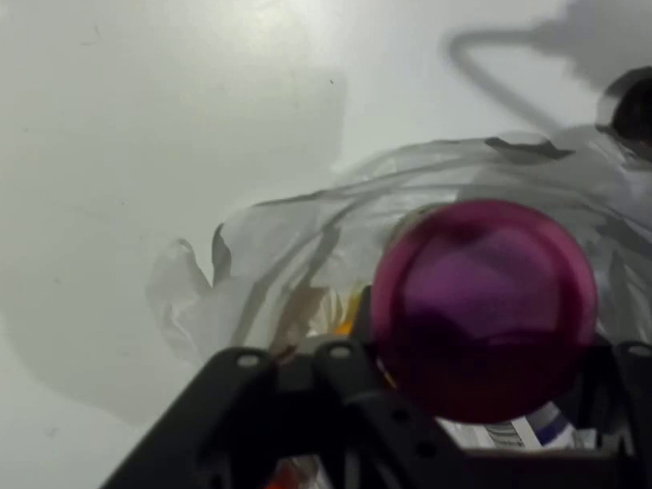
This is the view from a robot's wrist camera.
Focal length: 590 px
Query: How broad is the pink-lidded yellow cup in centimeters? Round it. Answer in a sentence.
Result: Measured across, the pink-lidded yellow cup comes to 5cm.
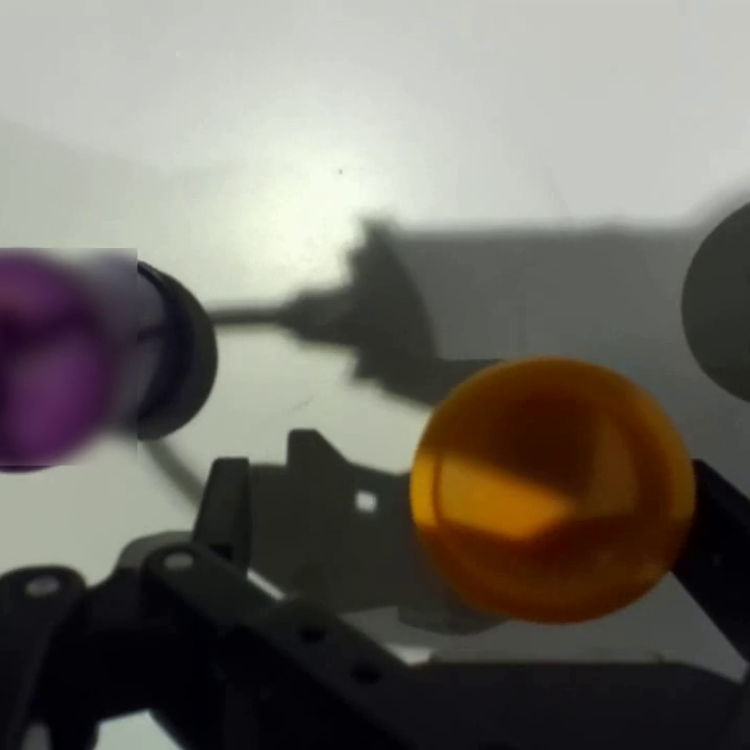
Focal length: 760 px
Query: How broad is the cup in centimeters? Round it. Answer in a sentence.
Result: Measured across, the cup comes to 5cm.
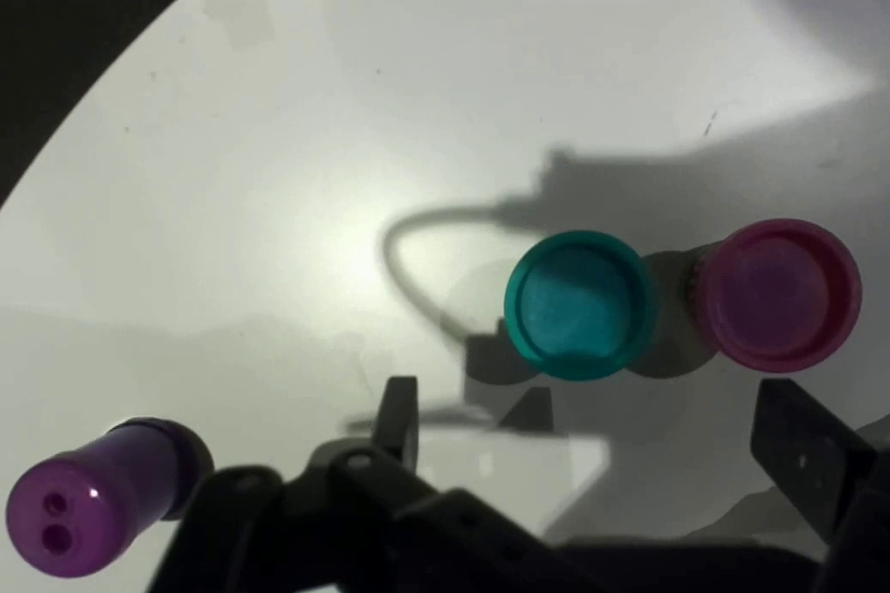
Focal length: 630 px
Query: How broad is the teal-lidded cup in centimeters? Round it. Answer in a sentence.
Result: Measured across, the teal-lidded cup comes to 5cm.
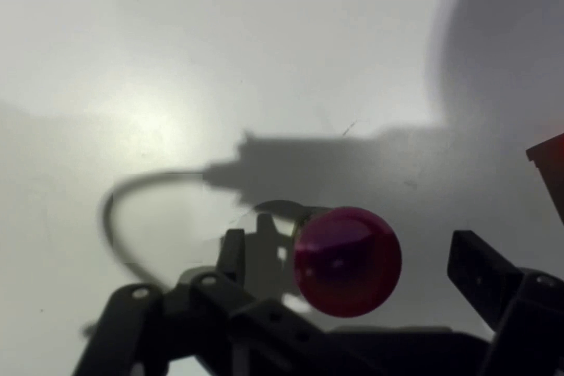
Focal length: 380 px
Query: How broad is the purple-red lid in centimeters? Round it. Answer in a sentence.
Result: Measured across, the purple-red lid comes to 5cm.
